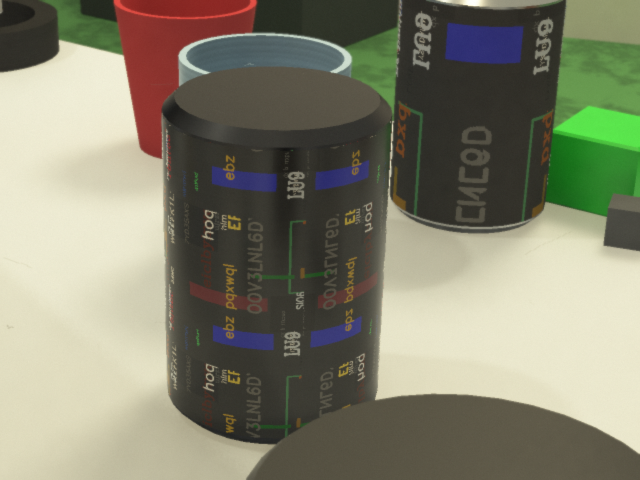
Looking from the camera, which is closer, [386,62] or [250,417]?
[250,417]

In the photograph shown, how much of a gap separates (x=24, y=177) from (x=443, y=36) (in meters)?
0.222

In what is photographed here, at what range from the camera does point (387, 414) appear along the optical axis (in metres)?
0.245

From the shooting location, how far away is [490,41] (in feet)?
1.841

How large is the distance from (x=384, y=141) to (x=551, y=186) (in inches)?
9.38

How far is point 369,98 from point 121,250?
0.620ft

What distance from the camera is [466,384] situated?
47.7 centimetres

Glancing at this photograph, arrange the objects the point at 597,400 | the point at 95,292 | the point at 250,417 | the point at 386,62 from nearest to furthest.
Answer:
the point at 250,417 < the point at 597,400 < the point at 95,292 < the point at 386,62

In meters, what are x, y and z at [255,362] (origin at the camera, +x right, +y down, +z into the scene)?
(-0.021, 0.039, 0.420)

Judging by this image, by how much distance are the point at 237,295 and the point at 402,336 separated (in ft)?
0.377

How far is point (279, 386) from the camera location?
424 millimetres

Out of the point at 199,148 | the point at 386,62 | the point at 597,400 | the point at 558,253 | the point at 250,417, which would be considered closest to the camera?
the point at 199,148

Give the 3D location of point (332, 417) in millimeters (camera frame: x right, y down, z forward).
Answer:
(2, 33, 244)

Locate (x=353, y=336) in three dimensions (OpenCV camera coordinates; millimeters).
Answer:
(11, 31, 429)

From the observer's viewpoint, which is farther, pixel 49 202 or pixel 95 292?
pixel 49 202

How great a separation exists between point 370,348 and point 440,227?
0.562ft

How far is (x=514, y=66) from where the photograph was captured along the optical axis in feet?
1.862

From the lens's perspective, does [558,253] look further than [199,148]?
Yes

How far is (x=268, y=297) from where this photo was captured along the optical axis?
41.1 cm

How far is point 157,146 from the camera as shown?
26.56 inches

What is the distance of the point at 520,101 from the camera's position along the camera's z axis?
0.576m

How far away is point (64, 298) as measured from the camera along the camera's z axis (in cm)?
53.0

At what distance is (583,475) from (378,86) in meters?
2.769
